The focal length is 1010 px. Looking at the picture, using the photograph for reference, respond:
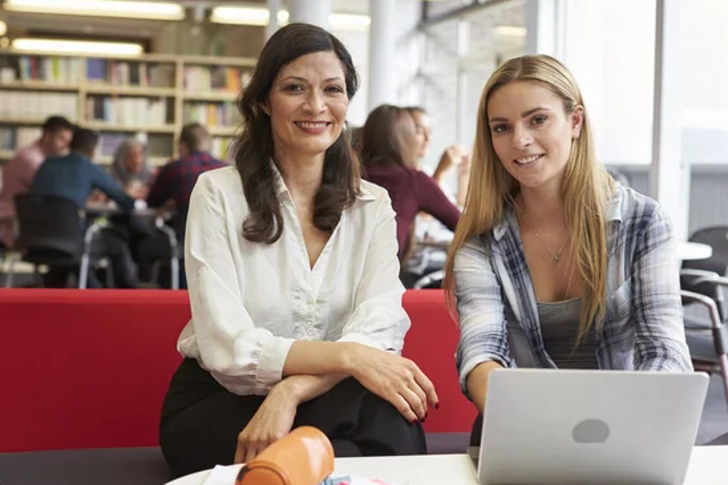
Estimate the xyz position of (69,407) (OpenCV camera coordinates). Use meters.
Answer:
(-0.69, 0.38, 2.37)

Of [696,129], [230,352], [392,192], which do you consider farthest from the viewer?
[696,129]

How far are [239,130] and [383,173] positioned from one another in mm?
2004

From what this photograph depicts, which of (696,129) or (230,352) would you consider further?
(696,129)

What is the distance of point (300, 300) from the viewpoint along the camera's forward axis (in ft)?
6.86

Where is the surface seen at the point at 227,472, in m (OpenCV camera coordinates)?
(-0.18, 0.31, 1.36)

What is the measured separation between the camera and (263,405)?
1.86 meters

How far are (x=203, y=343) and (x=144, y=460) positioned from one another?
38cm

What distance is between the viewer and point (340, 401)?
1.92 metres

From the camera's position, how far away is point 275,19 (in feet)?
29.1

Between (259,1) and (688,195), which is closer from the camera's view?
(688,195)

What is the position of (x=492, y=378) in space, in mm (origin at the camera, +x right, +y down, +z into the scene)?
(158, 167, 1252)

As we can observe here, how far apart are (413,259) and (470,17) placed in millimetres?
5168

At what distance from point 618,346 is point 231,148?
3.04 ft

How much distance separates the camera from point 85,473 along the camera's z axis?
2.09 metres

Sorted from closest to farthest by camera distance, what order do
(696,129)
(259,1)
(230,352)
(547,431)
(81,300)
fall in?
1. (547,431)
2. (230,352)
3. (81,300)
4. (696,129)
5. (259,1)

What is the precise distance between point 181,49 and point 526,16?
5.89 meters

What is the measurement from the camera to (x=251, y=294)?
6.79ft

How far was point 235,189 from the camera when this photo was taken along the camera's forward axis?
83.8 inches

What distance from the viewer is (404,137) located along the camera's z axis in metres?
4.33

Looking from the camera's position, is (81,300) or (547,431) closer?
(547,431)

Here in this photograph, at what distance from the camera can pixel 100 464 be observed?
216 centimetres

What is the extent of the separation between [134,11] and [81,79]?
0.90 meters
